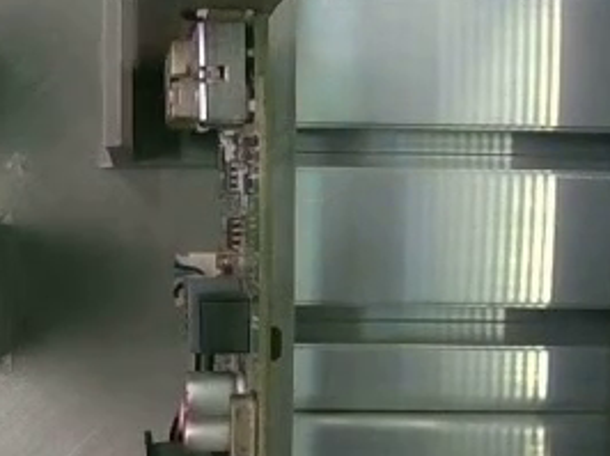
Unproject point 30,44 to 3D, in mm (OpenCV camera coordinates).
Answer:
(-59, -40, 190)

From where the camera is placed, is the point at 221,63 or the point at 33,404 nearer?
the point at 221,63

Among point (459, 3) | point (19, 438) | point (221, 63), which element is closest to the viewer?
point (221, 63)

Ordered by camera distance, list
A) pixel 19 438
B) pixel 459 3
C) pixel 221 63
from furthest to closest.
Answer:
pixel 459 3, pixel 19 438, pixel 221 63

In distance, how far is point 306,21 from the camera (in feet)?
0.674

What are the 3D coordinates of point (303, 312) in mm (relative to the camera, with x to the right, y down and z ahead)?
(-1, 19, 205)

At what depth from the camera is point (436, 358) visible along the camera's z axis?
20.9cm

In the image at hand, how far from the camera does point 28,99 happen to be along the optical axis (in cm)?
19.0

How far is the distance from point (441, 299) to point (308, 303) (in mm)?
30

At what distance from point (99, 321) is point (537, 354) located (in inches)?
3.88

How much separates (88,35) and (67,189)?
0.033 meters

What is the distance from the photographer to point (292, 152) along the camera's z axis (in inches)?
7.97

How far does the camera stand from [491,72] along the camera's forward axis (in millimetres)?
211

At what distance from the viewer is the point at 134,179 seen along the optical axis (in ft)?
0.635

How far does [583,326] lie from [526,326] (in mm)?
13

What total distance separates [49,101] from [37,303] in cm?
4.4

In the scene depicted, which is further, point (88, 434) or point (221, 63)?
point (88, 434)

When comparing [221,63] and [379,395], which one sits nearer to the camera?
[221,63]

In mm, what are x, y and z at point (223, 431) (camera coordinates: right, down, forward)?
(-12, 31, 135)

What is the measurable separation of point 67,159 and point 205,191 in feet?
0.100

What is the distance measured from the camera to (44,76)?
0.624 ft

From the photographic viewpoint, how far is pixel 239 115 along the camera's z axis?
12.3 cm

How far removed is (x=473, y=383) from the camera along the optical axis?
21.0 centimetres
